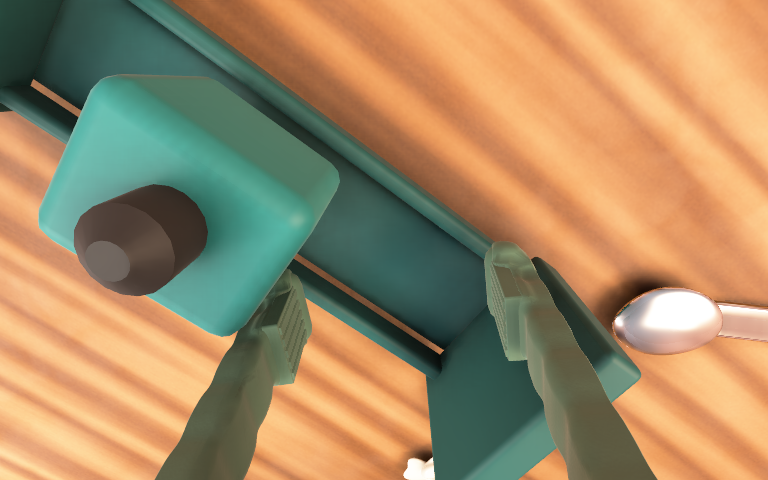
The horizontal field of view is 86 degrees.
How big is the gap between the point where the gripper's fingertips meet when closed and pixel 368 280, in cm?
4.2

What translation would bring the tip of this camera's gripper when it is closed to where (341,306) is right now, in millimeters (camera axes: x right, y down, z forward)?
(-26, 10, 28)

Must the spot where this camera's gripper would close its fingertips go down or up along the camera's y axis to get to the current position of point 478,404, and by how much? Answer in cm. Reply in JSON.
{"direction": "down", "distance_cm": 4.6}

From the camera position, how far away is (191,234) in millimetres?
106

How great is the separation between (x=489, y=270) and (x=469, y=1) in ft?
0.395

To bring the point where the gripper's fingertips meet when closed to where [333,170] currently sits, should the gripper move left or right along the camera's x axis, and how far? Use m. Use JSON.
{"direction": "left", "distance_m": 0.024}

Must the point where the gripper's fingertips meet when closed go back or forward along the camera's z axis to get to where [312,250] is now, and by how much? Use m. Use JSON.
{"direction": "forward", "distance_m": 0.035}

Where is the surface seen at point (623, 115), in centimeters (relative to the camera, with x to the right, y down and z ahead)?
(11.5, -6.0, 19.9)

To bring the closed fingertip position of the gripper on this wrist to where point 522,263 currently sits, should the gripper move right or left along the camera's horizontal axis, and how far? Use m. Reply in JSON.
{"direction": "right", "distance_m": 0.047}

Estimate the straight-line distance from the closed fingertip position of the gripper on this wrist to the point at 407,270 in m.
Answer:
0.038

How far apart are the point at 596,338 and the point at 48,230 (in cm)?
17.2

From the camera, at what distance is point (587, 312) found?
160 millimetres

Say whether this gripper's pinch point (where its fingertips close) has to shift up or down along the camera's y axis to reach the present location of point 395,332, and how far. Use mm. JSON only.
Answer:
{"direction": "down", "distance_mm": 26}

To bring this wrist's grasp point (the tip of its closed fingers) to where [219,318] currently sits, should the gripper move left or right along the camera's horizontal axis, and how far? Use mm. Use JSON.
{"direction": "left", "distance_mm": 54}

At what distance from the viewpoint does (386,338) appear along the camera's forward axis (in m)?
0.208

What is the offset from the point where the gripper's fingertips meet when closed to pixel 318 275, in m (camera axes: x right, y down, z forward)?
(-0.038, -0.004, 0.037)

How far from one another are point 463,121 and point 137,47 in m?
0.150

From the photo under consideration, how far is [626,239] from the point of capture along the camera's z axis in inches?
8.70

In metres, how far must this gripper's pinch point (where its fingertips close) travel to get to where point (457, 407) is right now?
0.060

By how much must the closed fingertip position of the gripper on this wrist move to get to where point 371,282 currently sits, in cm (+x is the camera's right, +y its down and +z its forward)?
(-1.1, 0.0, 4.0)
